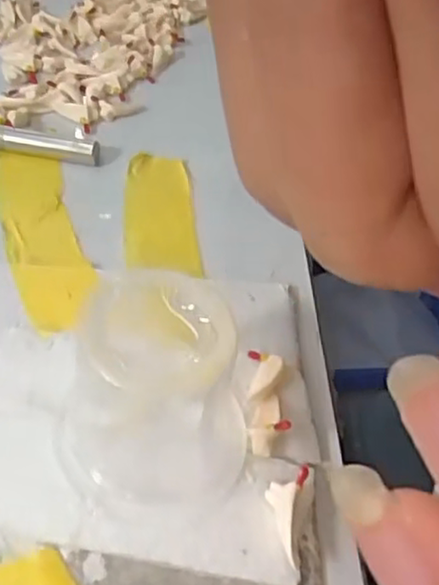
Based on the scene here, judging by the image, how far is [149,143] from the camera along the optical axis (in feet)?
0.71

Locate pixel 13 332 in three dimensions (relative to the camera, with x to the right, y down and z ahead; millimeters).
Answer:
(-49, 9, 158)

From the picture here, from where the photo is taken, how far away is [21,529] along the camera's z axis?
0.13 meters

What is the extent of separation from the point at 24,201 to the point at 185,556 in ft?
0.36

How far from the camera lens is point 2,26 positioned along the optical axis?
250 mm

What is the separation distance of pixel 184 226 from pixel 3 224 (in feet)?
0.17

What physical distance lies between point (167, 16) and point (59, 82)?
0.213ft

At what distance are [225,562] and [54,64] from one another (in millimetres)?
181

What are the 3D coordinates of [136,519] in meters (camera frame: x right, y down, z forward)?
(-0.016, 0.042, 0.133)

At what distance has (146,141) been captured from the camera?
21.6 centimetres

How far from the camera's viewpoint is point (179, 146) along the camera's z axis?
0.709 ft

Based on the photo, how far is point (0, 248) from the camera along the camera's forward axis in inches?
7.05

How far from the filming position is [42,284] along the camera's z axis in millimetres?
171

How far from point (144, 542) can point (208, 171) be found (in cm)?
11.2

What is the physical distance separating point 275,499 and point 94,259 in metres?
0.08

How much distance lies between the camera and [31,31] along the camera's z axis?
9.78 inches

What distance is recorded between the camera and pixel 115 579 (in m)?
0.13

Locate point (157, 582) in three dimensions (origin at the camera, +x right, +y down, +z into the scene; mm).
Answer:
(-12, 51, 129)
